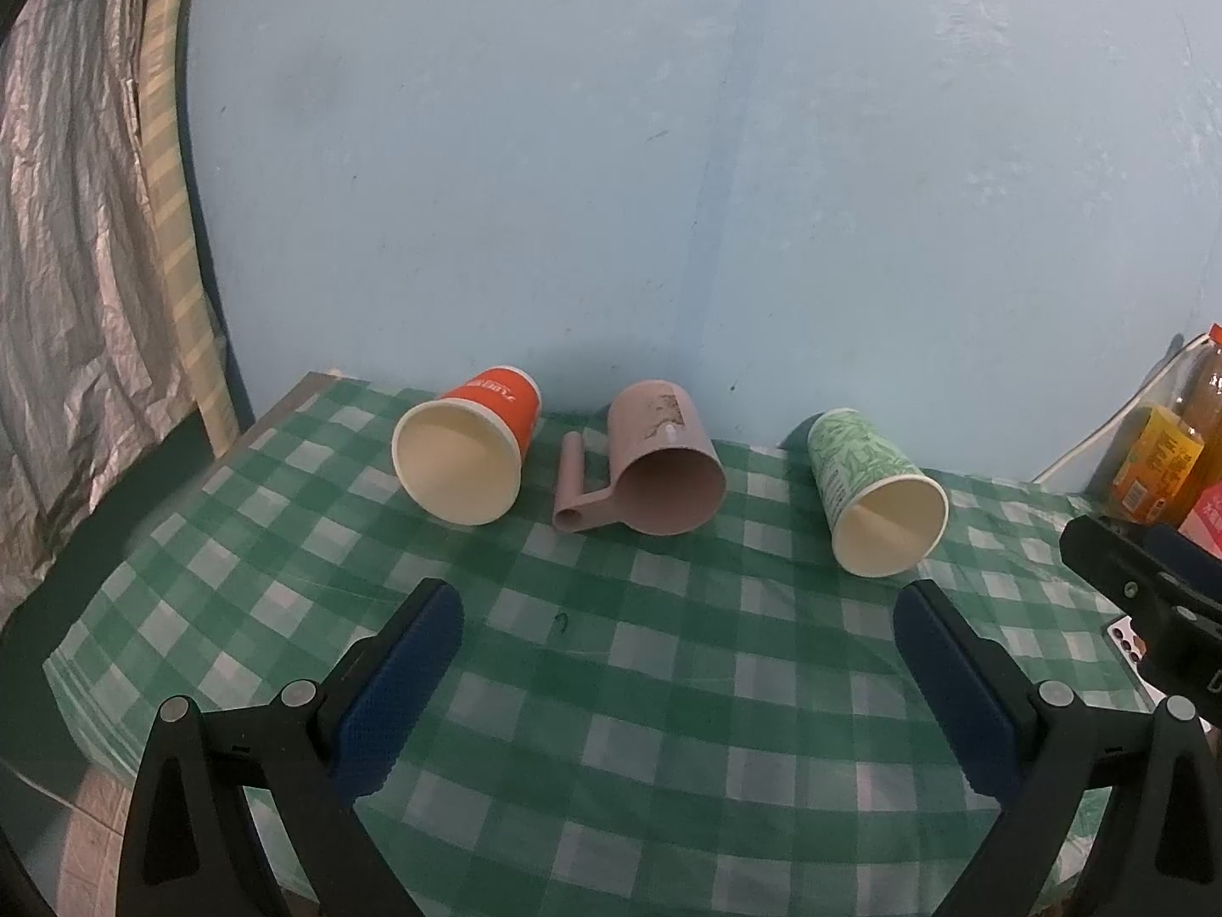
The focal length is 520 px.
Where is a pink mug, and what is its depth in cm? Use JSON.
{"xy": [667, 487], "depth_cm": 34.9}
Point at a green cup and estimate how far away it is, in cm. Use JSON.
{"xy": [883, 510], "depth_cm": 36.4}
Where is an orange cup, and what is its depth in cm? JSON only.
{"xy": [459, 449], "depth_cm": 30.8}
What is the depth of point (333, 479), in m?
0.318
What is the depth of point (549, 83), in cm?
30.5
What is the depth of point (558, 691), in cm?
23.5
